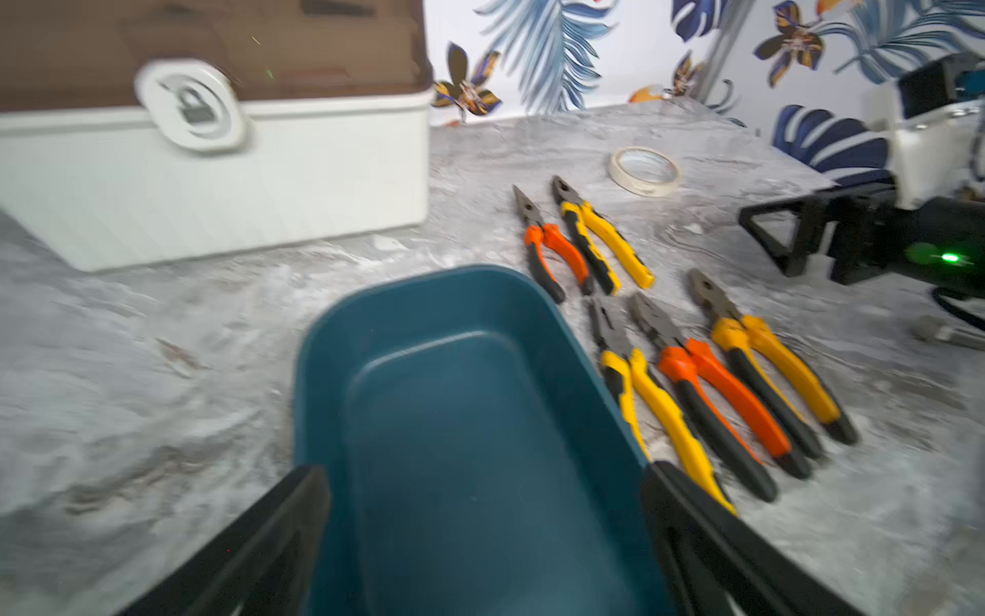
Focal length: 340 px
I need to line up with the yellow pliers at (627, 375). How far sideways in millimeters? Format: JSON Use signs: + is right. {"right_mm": 109}
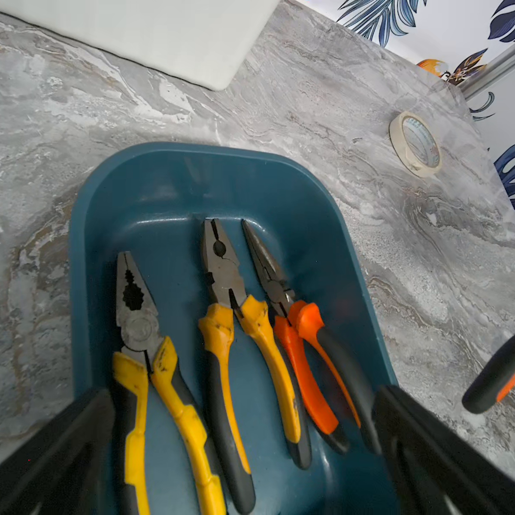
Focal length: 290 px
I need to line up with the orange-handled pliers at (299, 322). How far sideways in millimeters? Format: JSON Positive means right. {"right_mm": 37}
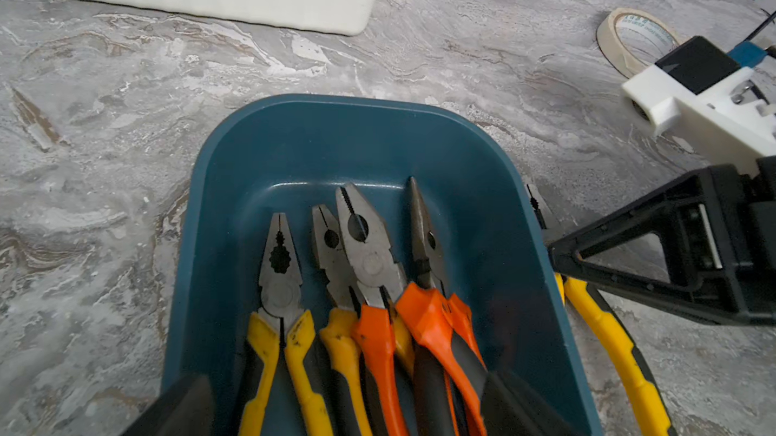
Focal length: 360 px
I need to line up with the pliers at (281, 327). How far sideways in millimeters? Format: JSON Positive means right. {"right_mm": -33}
